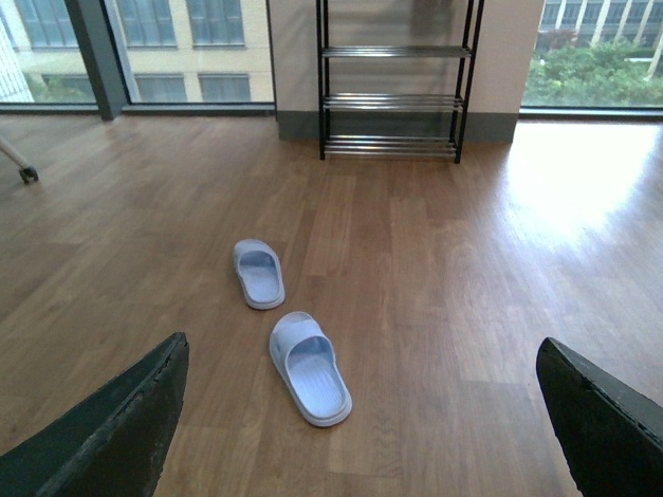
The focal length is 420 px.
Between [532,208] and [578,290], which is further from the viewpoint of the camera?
[532,208]

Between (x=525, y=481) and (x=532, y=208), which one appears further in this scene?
(x=532, y=208)

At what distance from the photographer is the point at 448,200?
1.37 meters

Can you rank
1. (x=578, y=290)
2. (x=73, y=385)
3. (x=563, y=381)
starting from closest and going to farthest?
(x=563, y=381) < (x=73, y=385) < (x=578, y=290)

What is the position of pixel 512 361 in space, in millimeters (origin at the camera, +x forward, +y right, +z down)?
(781, 337, 210)

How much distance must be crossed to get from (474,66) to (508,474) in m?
1.35

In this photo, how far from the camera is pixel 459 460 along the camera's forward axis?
2.012ft

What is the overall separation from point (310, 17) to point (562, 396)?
5.313 feet

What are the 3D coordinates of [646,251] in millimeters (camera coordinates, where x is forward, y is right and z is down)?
(1111, 836, 7)

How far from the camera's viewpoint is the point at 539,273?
1016mm

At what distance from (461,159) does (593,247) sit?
2.206 ft

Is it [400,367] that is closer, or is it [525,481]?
[525,481]

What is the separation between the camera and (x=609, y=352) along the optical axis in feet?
2.57

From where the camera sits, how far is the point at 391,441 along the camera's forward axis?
640 millimetres

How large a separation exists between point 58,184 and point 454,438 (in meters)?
1.50

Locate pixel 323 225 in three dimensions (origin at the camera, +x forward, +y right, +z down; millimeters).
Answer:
(1214, -25, -65)

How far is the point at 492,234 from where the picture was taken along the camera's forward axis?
1179 millimetres

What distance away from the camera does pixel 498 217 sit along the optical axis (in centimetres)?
126.7

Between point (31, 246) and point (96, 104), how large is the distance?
1278mm

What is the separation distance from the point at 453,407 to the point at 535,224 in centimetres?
74.2

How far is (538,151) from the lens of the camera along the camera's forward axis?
1727mm

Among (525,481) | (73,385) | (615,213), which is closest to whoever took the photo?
(525,481)

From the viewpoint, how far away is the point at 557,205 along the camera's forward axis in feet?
4.38
